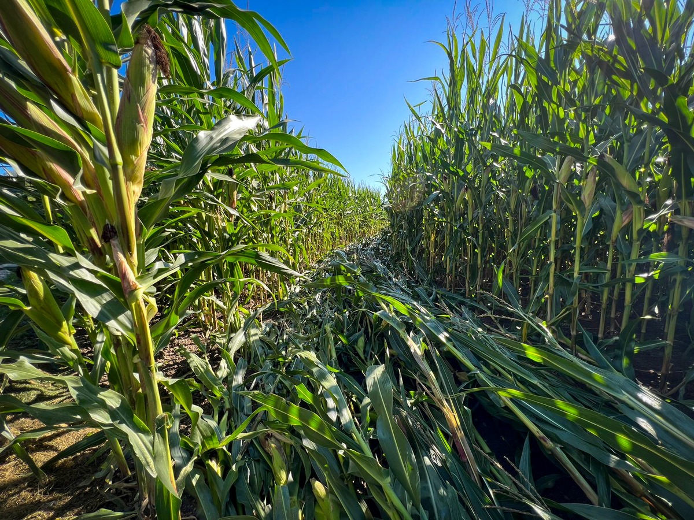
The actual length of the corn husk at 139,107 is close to two hundred fifty millimetres.
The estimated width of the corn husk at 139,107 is forty-eight millimetres.
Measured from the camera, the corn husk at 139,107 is four hundred fifty-six millimetres away.
